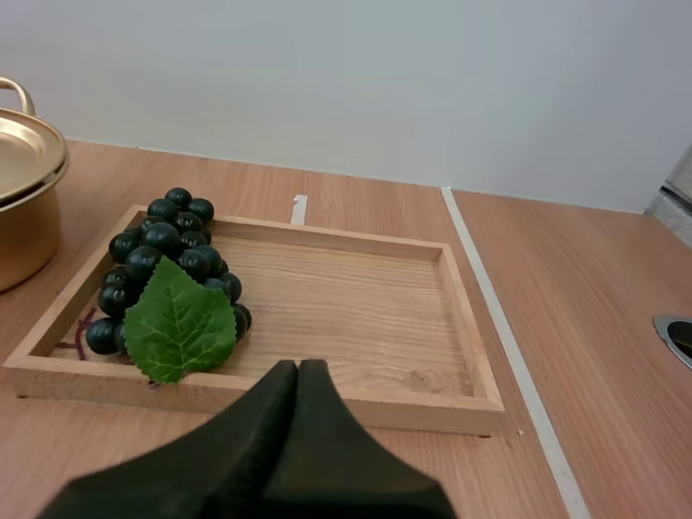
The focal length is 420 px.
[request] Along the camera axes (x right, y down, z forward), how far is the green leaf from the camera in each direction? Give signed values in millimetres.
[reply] -85, 31, 213
